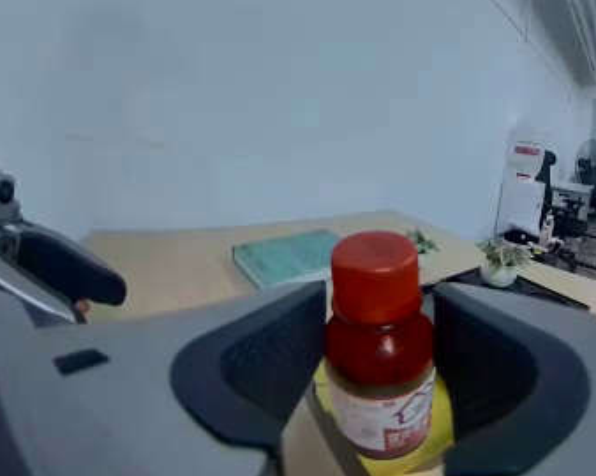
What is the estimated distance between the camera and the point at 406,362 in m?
0.097

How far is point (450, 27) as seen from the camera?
3.087 feet

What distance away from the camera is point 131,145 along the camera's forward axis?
0.668m

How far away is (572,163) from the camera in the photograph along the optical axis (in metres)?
3.021

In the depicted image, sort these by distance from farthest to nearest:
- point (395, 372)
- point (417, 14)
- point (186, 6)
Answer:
point (417, 14)
point (186, 6)
point (395, 372)

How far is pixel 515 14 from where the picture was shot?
3.810 ft

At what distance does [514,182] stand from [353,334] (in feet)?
7.626

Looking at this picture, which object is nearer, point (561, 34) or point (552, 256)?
point (552, 256)

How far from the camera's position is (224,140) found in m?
0.762

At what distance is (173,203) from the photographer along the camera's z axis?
2.536 ft

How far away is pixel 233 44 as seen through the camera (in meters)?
0.653

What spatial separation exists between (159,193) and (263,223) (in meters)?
0.325

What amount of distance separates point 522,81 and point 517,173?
0.889 meters

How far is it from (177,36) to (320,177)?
63.8 centimetres

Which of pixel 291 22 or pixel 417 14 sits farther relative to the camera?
pixel 417 14

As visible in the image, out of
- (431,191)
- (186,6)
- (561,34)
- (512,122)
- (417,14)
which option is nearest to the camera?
(186,6)

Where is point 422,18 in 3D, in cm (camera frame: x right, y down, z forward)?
(54.4, -101.2, 85.5)

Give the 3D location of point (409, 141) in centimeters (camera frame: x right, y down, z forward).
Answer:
(50.6, -42.6, 108.3)

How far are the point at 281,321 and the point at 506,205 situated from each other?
7.767 ft

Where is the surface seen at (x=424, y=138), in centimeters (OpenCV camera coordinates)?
(60.4, -46.4, 111.9)

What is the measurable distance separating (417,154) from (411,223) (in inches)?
16.58

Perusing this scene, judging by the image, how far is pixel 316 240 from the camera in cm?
68.2
